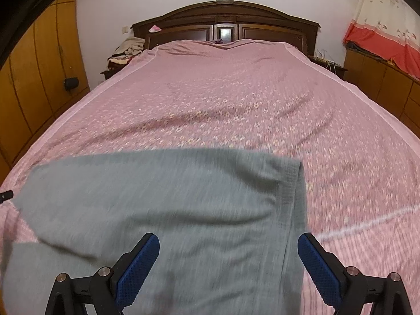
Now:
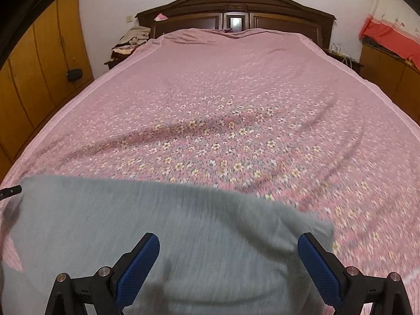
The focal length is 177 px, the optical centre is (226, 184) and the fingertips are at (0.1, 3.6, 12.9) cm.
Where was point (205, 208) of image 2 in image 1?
[213, 161]
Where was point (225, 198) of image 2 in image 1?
[227, 152]
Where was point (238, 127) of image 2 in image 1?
[232, 116]
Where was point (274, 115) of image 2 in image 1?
[259, 107]
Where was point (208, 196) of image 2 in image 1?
[215, 153]
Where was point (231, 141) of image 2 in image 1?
[227, 125]
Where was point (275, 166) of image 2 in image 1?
[260, 137]
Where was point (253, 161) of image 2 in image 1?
[245, 135]
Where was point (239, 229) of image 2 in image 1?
[238, 172]
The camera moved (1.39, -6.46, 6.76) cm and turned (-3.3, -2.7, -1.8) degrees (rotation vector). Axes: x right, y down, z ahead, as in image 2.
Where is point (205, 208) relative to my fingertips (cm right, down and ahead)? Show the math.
Match in image 1: (213, 161)
Lens distortion: small
With the camera's turn undone = (213, 161) rotated by (3.3, 2.7, 1.8) degrees = (222, 150)
Parallax in y = 150 - 208 = -58 px
Pixels from centre = 150 - 184 = -34 px
Depth = (focal length * move down - pixels from centre * move ahead) / parallax = (177 * (-6.46) - (-34) * 6.76) / (-58) = (-1143.42 - (-229.84)) / (-58) = -913.58 / (-58) = 15.8 cm
Right of the camera = (x - centre x) * depth / focal length = (205 - 226) * 15.8 / 177 = -1.9 cm
Down from the camera = (y - centre y) * depth / focal length = (208 - 184) * 15.8 / 177 = 2.1 cm
Offset = (right, down, depth) - fingertips = (-1.9, 2.1, 15.8) - (0.1, 3.6, 12.9) = (-2.0, -1.5, 2.9) cm
Between the fingers? no
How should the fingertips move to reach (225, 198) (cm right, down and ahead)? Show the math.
Match in image 1: (227, 152)
Lens distortion: small
With the camera's turn undone = (227, 152) rotated by (3.3, 2.7, 1.8) degrees = (237, 141)
Parallax in y = 141 - 198 = -57 px
Pixels from centre = 141 - 184 = -43 px
Depth = (focal length * move down - pixels from centre * move ahead) / parallax = (177 * (-6.46) - (-43) * 6.76) / (-57) = (-1143.42 - (-290.68)) / (-57) = -852.74 / (-57) = 15.0 cm
Right of the camera = (x - centre x) * depth / focal length = (225 - 226) * 15.0 / 177 = -0.1 cm
Down from the camera = (y - centre y) * depth / focal length = (198 - 184) * 15.0 / 177 = 1.2 cm
Offset = (right, down, depth) - fingertips = (-0.1, 1.2, 15.0) - (0.1, 3.6, 12.9) = (-0.2, -2.4, 2.1) cm
Between the fingers? no
